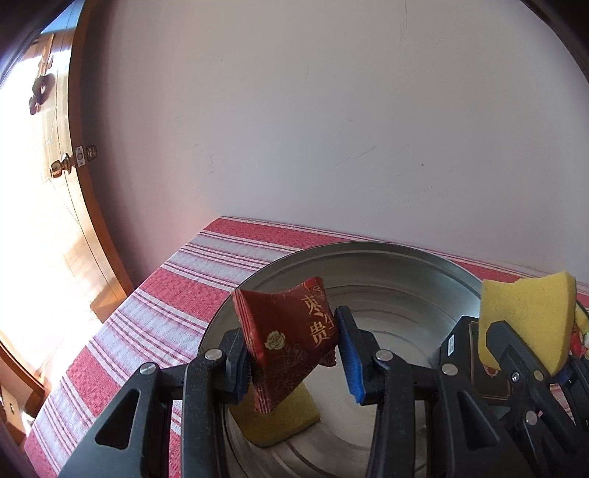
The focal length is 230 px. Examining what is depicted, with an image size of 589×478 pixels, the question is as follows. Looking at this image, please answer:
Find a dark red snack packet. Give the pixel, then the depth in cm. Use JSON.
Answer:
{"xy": [291, 338], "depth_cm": 8.3}

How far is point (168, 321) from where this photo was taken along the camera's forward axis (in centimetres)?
21.3

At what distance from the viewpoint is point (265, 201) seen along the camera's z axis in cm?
38.9

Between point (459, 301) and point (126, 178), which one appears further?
point (126, 178)

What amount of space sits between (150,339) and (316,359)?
7.82 inches

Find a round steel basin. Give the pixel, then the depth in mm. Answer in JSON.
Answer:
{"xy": [387, 265], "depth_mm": 230}

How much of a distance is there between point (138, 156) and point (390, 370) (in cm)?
59.6

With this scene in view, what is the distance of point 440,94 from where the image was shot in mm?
205

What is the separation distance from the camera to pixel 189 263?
304mm

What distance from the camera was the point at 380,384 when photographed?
2.48 inches

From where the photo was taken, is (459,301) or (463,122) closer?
(459,301)

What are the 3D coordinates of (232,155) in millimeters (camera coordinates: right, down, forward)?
(-110, -166, 355)

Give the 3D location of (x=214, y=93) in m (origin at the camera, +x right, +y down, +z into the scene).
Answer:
(-0.137, -0.267, 0.293)

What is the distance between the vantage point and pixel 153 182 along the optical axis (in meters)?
0.439

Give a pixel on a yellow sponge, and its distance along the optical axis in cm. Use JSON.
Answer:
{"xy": [280, 419], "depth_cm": 11.9}

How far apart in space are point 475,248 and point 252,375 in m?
0.412

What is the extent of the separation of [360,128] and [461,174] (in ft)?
0.551

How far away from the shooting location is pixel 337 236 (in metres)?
0.370

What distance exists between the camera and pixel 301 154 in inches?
12.75

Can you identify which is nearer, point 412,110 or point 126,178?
point 412,110

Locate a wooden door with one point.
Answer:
(48,184)
